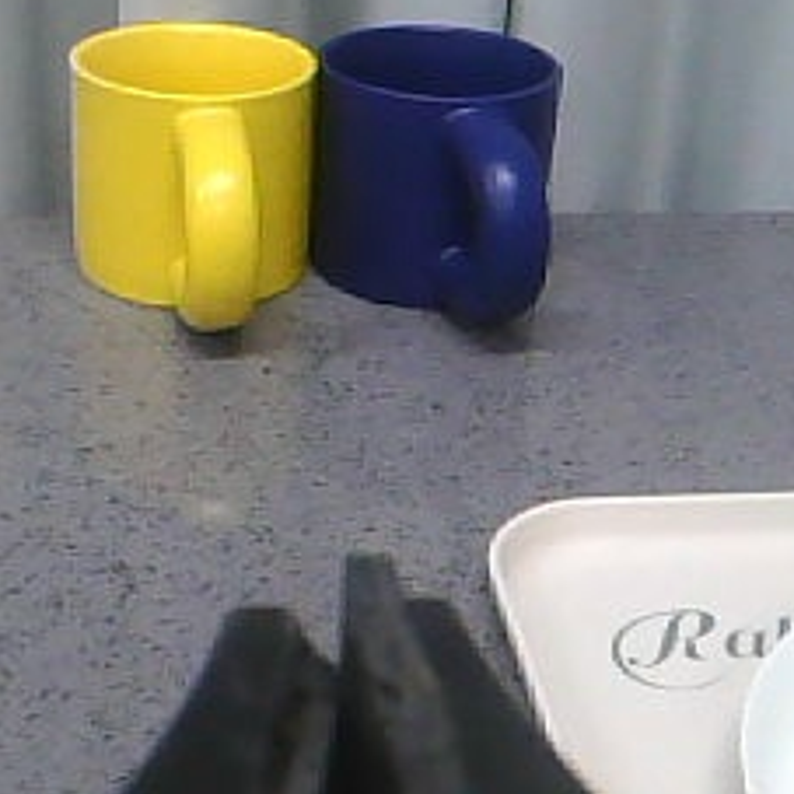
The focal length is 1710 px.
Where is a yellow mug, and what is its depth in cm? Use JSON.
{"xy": [194, 110], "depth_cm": 57.5}
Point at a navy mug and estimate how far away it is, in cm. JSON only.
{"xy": [435, 117], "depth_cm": 57.9}
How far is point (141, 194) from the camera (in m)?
0.59
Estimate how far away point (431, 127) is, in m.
0.58
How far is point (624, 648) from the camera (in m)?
0.44
